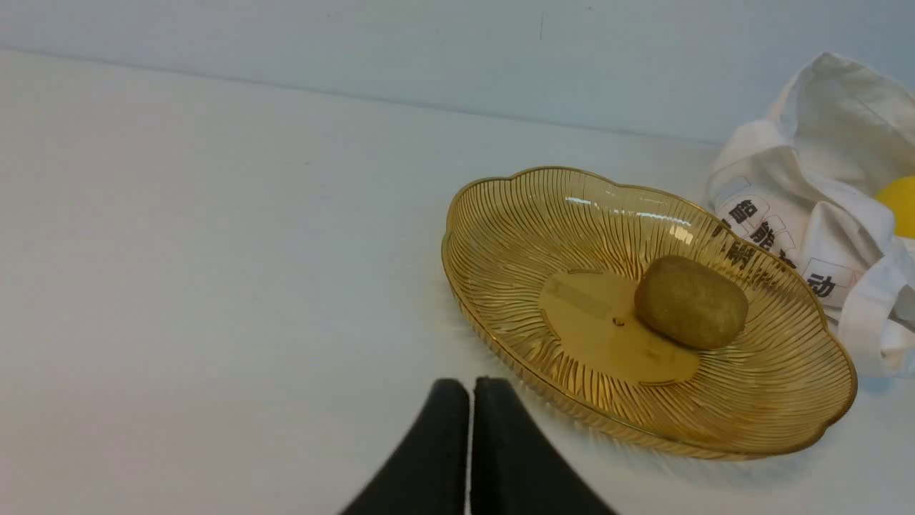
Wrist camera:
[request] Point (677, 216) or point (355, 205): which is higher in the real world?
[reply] point (677, 216)
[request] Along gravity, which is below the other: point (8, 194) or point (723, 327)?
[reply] point (8, 194)
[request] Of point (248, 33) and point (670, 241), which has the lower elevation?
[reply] point (670, 241)
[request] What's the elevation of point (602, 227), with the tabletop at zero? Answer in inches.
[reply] 0.6
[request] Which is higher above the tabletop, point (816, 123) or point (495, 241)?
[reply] point (816, 123)
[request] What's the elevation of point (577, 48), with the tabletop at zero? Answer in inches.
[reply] 3.2
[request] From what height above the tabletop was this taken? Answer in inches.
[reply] 9.8
